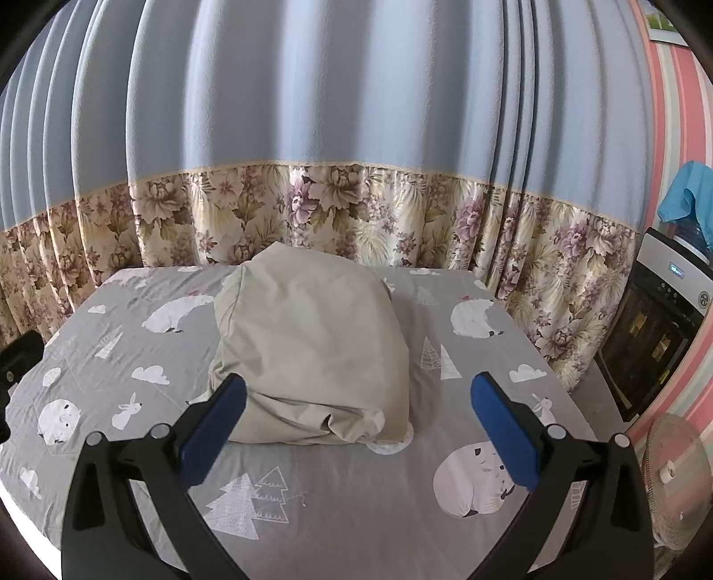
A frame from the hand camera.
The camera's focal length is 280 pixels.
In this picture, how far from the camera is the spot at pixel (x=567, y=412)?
About 0.296 metres.
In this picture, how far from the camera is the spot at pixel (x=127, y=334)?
About 0.386 metres.
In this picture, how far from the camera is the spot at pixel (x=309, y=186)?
About 0.638 metres.
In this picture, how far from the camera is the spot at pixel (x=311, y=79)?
About 0.512 metres.
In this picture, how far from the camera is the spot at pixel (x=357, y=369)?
About 0.296 metres.
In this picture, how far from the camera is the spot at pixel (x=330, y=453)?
About 0.265 metres.
